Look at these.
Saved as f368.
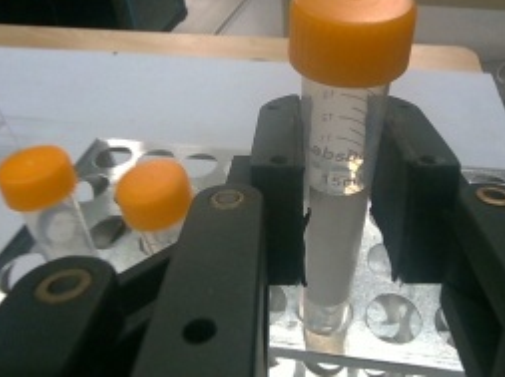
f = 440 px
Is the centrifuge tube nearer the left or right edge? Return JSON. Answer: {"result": "right"}
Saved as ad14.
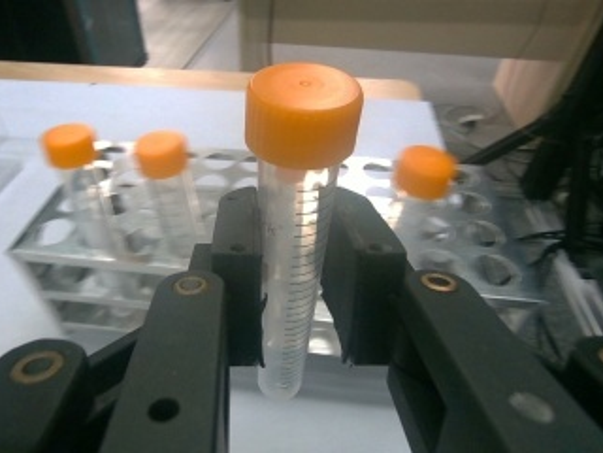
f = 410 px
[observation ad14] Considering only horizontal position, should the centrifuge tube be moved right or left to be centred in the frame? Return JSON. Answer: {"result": "right"}
